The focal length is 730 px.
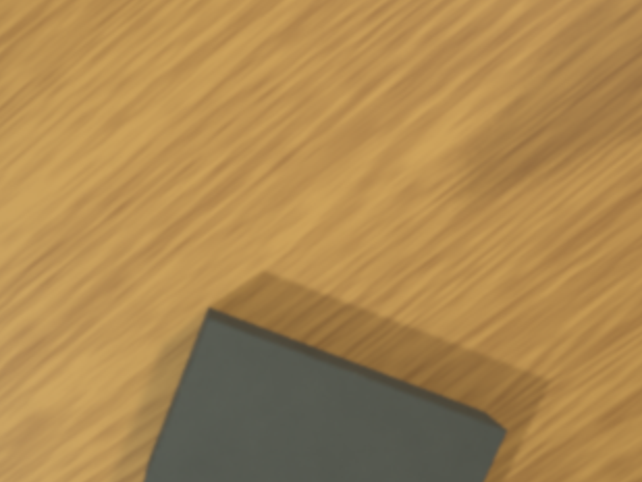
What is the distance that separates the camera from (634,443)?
0.323m

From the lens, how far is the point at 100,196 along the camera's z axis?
0.921 feet

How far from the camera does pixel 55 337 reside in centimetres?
28.2

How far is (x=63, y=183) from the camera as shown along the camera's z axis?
278 mm

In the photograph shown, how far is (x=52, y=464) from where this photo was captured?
0.286m

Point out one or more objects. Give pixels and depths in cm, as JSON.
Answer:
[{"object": "box", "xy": [321, 447], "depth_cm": 27.8}]

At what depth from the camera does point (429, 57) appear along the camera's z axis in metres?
0.297
